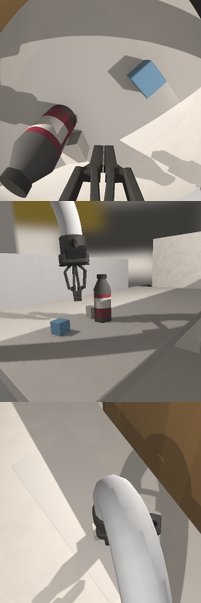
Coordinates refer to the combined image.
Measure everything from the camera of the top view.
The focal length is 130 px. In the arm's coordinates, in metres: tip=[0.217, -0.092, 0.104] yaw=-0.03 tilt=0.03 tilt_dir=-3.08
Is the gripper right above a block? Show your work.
Block: at (75, 149)
Where the gripper would land: (105, 123)
Gap right in the picture ≈ -0.043 m
Gap up in the picture ≈ -0.027 m
Picture right, in the arm's axes = (cos(yaw), sin(yaw)) = (cos(-0.03), sin(-0.03)) = (1.000, -0.030)
Picture up, in the arm's axes = (-sin(yaw), cos(yaw)) = (0.030, 1.000)
Move = gap right * picture right + gap up * picture up = -0.043 * (1.000, -0.030) + (-0.027) * (0.030, 1.000) = (-0.044, -0.026) m
Goal = tip + move = (0.217, -0.092) + (-0.044, -0.026) = (0.173, -0.118) m
Length of the move = sqrt((-0.044)^2 + (-0.026)^2) = 0.051 m
Lined up (within 0.02 m)? 0.051 >= 0.02, so no
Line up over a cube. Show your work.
Cube: at (147, 78)
Where the gripper would land: (105, 123)
Gap right in the picture ≈ 0.051 m
Gap up in the picture ≈ 0.082 m
Picture right, in the arm's axes = (cos(yaw), sin(yaw)) = (cos(-0.03), sin(-0.03)) = (1.000, -0.030)
Picture up, in the arm's axes = (-sin(yaw), cos(yaw)) = (0.030, 1.000)
Move = gap right * picture right + gap up * picture up = 0.051 * (1.000, -0.030) + 0.082 * (0.030, 1.000) = (0.053, 0.080) m
Goal = tip + move = (0.217, -0.092) + (0.053, 0.080) = (0.270, -0.012) m
Length of the move = sqrt(0.053^2 + 0.080^2) = 0.096 m
Lined up already (within 0.02 m)? 0.096 >= 0.02, so no
